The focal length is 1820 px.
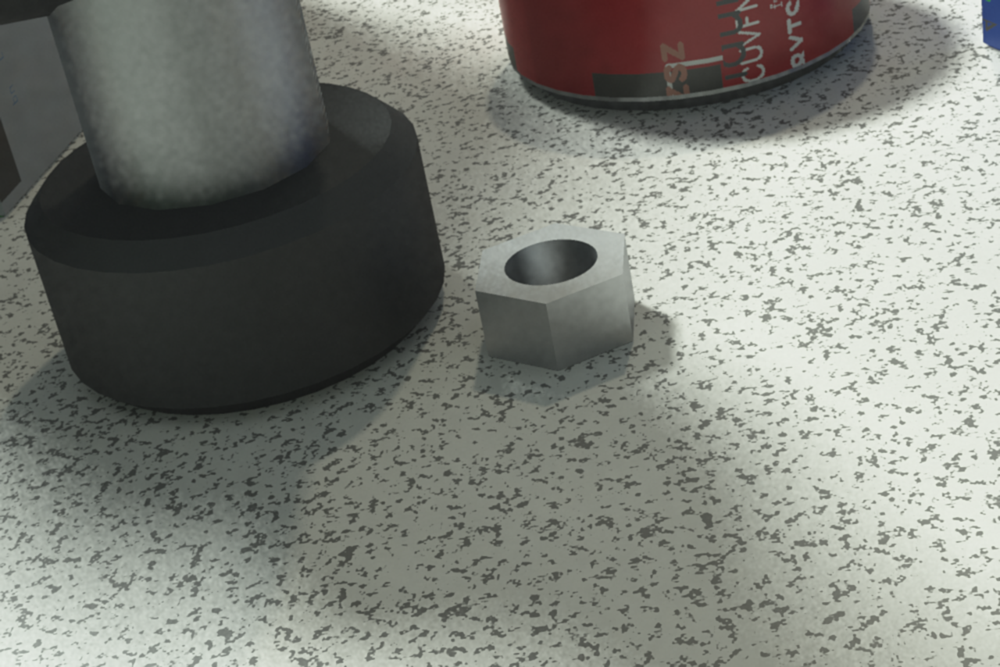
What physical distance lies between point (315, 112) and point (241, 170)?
19mm

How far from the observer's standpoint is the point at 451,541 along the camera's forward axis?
10.84 inches

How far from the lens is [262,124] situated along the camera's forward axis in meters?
0.310

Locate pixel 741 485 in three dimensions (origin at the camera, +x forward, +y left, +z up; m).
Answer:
(0.275, -0.036, -0.023)

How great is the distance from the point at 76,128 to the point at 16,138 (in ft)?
0.100

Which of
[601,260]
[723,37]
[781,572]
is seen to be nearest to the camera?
[781,572]

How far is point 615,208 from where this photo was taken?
0.363 metres

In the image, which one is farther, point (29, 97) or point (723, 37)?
point (29, 97)

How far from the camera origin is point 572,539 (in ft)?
0.888

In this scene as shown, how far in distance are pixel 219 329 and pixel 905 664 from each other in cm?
13.0

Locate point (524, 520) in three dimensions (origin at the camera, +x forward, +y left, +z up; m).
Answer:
(0.277, -0.004, -0.028)

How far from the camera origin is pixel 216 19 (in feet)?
0.978

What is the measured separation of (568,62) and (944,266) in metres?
0.112

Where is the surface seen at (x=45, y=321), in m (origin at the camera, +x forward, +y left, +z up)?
(0.363, 0.090, 0.002)

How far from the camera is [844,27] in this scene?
40.2 cm

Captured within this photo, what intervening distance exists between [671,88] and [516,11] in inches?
1.62

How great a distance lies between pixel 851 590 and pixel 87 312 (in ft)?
0.461

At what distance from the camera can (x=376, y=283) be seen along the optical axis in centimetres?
31.6

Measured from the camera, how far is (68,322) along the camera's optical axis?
1.053 feet

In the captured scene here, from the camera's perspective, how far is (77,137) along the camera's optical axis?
44.7 cm

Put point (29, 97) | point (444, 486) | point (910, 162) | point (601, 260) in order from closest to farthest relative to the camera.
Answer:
1. point (444, 486)
2. point (601, 260)
3. point (910, 162)
4. point (29, 97)

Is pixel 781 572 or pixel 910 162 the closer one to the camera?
pixel 781 572

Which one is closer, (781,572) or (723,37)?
(781,572)
